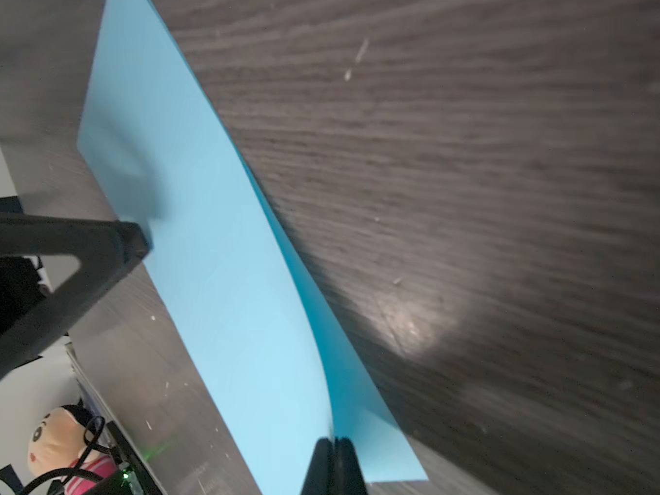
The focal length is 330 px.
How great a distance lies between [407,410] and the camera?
0.09 m

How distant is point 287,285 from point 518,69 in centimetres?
7.9

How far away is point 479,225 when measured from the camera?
64 mm

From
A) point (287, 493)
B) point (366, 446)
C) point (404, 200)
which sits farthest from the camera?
point (287, 493)

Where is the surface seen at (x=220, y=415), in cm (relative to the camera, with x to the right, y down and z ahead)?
(-6.1, 8.8, 18.0)

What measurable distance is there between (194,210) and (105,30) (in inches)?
3.23

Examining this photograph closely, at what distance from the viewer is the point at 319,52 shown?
0.08m

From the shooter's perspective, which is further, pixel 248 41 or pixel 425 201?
pixel 248 41

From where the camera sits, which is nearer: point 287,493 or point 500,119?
point 500,119

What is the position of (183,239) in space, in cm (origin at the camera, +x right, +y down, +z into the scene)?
(-6.2, -0.3, 14.0)

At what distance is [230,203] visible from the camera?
0.11 meters

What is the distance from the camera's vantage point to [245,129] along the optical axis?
102mm

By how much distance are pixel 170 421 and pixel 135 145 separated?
0.694 feet

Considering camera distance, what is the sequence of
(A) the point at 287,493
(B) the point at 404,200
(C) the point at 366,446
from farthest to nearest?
(A) the point at 287,493
(C) the point at 366,446
(B) the point at 404,200

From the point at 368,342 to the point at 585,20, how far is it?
7.7 cm

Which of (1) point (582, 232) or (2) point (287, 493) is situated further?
(2) point (287, 493)

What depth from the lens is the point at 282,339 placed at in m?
0.12

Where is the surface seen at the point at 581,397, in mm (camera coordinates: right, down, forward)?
(48, 27, 59)

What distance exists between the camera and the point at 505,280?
63 mm

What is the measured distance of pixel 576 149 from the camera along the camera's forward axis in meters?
0.05

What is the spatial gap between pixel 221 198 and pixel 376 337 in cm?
6.9

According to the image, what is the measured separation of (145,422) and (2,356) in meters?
0.25

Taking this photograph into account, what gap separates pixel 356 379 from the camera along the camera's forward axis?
0.324 feet
